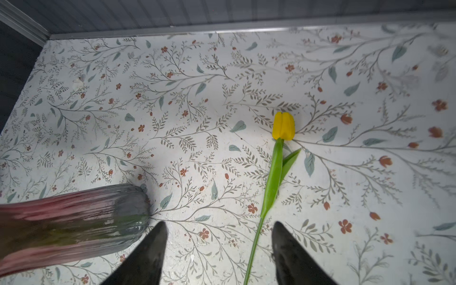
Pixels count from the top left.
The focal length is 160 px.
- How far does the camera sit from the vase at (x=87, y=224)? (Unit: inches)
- About 7.9 in.
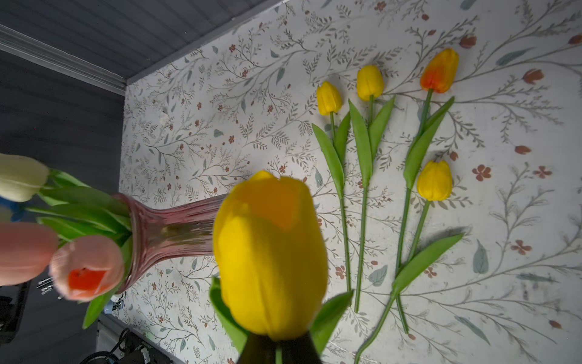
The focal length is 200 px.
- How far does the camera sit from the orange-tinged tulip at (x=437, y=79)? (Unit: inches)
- About 9.1 in.
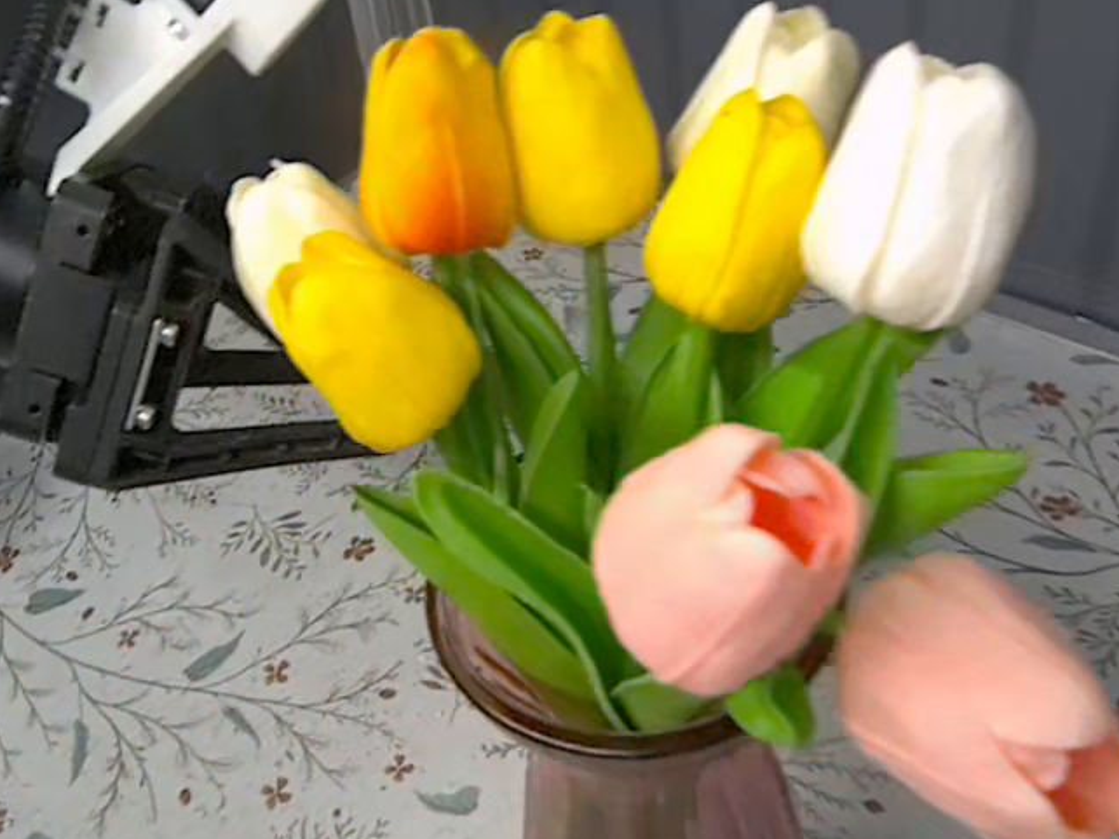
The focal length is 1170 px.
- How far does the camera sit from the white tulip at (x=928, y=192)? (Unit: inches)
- About 7.7 in.
